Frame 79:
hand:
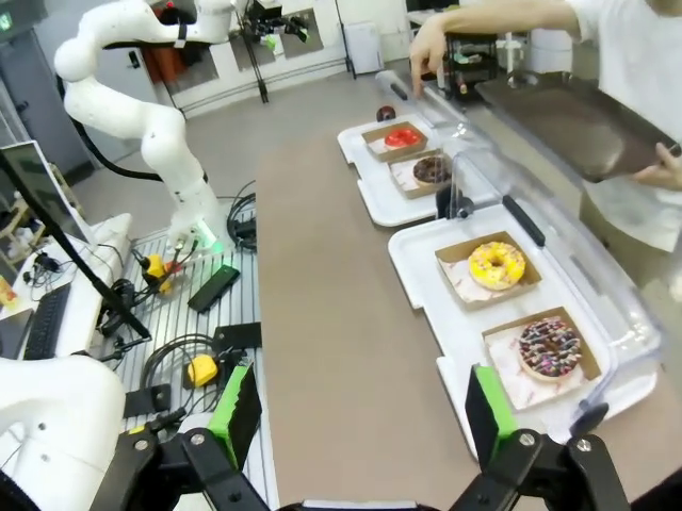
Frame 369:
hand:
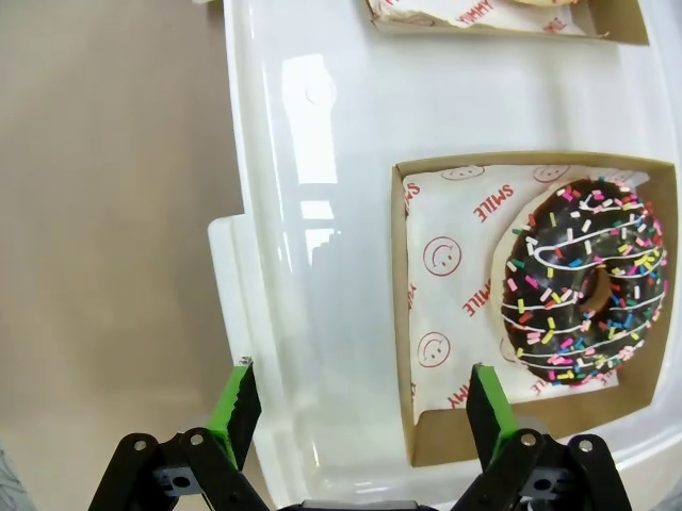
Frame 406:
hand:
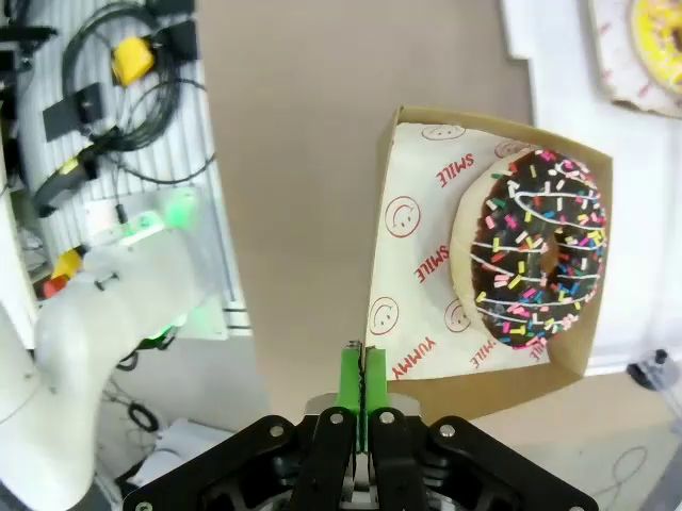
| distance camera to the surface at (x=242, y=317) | 57cm. |
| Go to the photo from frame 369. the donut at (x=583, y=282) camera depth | 14cm. |
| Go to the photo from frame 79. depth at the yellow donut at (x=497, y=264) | 62cm. |
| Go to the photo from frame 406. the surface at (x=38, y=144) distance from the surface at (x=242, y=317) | 49cm. |
